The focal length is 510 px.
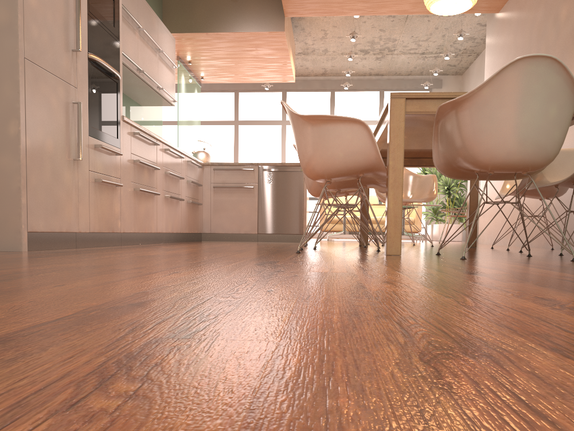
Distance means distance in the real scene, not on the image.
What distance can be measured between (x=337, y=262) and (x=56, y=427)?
1630 mm

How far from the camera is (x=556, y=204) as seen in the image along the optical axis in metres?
4.52

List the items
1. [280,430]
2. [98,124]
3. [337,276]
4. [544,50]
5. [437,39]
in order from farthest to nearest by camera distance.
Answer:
1. [437,39]
2. [544,50]
3. [98,124]
4. [337,276]
5. [280,430]

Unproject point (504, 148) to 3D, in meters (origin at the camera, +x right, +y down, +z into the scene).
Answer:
(0.97, -0.30, 2.29)

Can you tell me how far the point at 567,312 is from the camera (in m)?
0.70

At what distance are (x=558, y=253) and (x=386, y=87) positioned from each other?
8.15 m

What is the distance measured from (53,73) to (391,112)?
1737mm

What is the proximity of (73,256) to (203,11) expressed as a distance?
5.42 metres

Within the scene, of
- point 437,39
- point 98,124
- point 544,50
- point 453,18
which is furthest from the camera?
point 437,39

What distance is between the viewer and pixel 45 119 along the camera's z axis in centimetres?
259

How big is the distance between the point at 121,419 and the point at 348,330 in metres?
0.32

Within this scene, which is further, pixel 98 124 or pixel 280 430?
pixel 98 124

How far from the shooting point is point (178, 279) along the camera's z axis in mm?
1112

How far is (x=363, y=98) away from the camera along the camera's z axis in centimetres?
1089

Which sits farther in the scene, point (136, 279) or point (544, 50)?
point (544, 50)

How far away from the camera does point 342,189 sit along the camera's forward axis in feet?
11.6

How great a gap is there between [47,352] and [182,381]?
6.0 inches

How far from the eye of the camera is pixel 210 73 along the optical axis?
8280 millimetres

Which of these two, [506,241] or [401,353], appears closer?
[401,353]

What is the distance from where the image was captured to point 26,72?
7.99ft

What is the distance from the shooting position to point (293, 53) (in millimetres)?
8371

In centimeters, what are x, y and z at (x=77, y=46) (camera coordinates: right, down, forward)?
(-115, -92, 288)

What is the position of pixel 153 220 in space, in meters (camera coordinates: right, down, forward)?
(-1.10, 0.04, 4.17)
